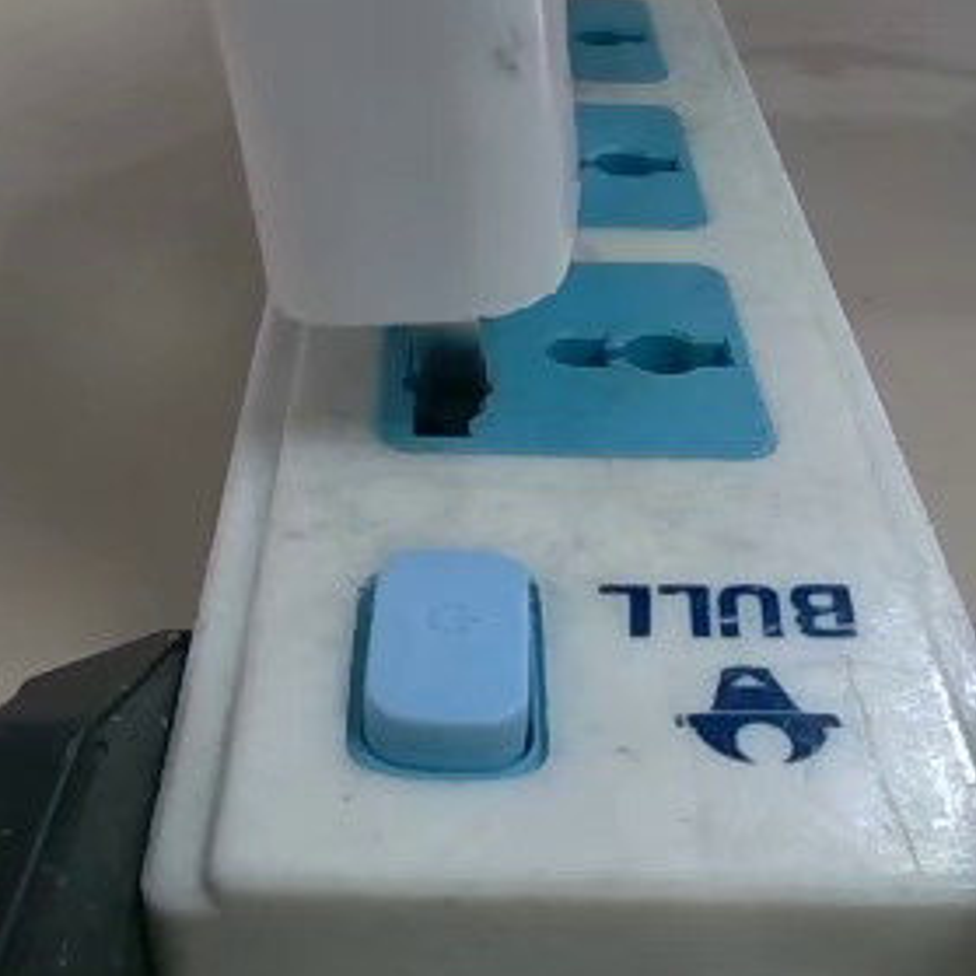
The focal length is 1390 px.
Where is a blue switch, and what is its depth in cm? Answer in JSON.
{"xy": [449, 659], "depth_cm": 9.0}
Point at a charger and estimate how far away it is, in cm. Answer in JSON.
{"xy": [376, 19], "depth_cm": 8.5}
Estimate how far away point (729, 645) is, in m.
0.096
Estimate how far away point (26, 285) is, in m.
0.182
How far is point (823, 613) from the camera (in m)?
0.098
